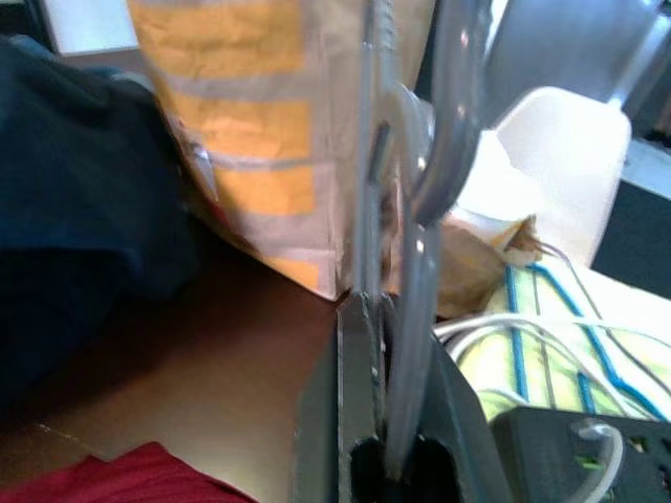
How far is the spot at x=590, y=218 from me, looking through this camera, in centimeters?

The depth is 75.9 centimeters.

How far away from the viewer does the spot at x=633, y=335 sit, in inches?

Looks like 12.1 inches.

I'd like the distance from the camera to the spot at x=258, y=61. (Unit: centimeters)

The camera is 23.2 centimeters from the spot at x=258, y=61.

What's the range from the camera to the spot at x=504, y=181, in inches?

It's about 11.9 inches away.

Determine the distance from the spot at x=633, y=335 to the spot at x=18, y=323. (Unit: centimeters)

Best guess: 40.1 centimeters.

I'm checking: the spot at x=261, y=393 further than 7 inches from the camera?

Yes

